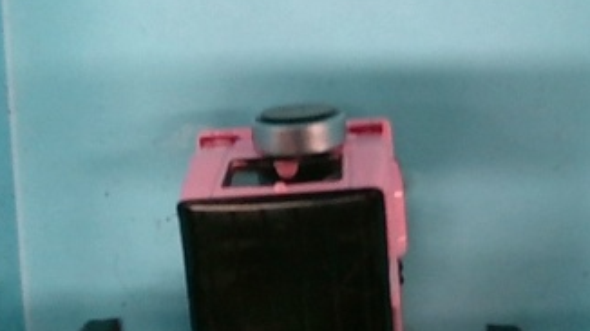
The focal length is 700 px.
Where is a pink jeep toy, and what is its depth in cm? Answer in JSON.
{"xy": [292, 219], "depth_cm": 14.3}
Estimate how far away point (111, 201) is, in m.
0.197
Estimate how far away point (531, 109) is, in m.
0.197
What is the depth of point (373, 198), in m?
0.143
